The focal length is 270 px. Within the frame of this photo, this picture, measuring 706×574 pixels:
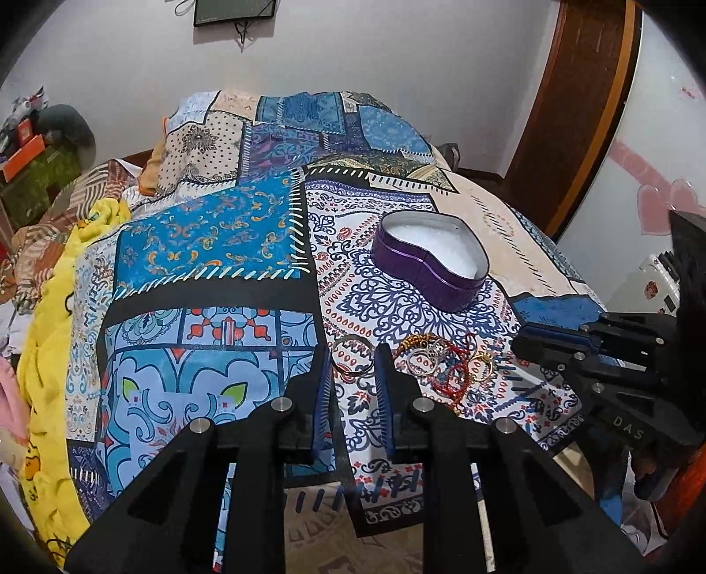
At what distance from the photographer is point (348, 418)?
150 mm

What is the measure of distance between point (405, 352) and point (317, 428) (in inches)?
4.49

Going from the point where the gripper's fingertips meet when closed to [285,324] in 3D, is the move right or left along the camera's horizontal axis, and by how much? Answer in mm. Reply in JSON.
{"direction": "left", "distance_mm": 46}

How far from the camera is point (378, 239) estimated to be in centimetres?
21.6

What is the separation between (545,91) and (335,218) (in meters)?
2.228

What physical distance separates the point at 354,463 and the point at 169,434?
0.358ft

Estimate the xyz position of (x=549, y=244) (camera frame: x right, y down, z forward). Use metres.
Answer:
(0.318, -0.065, 0.356)

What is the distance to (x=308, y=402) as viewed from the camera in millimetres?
84

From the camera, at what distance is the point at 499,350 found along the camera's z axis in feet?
0.602

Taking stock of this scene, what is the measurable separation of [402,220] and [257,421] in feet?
0.691

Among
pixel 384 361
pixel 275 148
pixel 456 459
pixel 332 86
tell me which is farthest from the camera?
pixel 332 86

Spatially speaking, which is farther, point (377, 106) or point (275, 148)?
point (377, 106)

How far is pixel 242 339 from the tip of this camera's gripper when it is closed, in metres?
0.078

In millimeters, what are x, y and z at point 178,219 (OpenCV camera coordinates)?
(-185, -69, 238)

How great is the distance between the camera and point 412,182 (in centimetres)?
36.2

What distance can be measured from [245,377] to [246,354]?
1.5cm

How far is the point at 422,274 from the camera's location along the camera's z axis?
8.19 inches

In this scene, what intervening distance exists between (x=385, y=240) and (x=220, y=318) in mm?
135

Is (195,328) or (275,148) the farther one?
(275,148)

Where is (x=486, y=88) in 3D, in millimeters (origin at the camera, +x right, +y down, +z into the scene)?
(926, -1365, 1358)

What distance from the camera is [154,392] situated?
121 millimetres

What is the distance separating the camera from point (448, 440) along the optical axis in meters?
0.062

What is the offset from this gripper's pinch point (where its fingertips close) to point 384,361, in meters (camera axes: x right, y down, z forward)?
(0.013, -0.003, -0.022)

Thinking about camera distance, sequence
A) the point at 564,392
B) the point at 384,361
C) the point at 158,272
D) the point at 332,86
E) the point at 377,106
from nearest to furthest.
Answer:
1. the point at 384,361
2. the point at 564,392
3. the point at 158,272
4. the point at 377,106
5. the point at 332,86

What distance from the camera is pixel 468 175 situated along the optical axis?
1938 millimetres

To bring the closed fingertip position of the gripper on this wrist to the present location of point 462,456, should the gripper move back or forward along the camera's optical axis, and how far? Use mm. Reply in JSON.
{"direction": "back", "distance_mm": 75}

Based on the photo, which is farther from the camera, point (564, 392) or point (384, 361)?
point (564, 392)
